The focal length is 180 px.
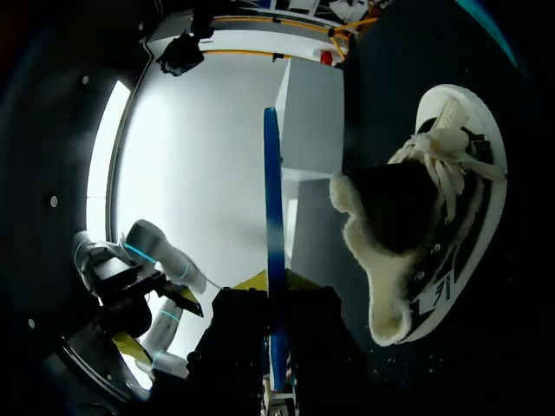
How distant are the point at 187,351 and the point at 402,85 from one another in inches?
99.13

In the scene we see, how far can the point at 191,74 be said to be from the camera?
4.750ft

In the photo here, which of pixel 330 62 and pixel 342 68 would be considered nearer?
pixel 342 68

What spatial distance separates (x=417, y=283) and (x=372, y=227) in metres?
0.051

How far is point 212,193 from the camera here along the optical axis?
1.503 meters

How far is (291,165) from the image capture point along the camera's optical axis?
0.365m

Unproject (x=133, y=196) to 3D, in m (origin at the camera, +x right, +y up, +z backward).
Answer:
(-1.444, 0.097, -1.390)

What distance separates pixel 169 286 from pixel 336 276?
317 millimetres

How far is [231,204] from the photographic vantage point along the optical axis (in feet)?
5.009

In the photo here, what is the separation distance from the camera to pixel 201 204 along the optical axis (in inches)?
58.65

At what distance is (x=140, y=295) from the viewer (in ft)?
0.566

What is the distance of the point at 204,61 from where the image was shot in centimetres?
146.7

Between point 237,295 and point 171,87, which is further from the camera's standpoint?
point 171,87

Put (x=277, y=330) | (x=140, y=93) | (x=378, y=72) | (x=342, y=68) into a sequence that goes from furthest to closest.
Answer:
(x=140, y=93) → (x=342, y=68) → (x=378, y=72) → (x=277, y=330)

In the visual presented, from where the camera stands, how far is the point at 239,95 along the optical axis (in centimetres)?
152.0

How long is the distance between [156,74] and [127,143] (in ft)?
3.072

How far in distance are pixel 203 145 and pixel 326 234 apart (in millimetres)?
1448

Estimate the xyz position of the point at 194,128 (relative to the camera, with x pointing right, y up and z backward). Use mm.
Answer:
(-783, 719, -1466)

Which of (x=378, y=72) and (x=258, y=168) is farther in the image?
(x=258, y=168)

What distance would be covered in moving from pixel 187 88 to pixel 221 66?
0.444 meters

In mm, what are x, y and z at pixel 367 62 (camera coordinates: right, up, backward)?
(178, 289, -252)

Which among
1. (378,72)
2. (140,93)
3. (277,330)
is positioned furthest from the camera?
(140,93)

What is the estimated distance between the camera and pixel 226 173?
4.974ft
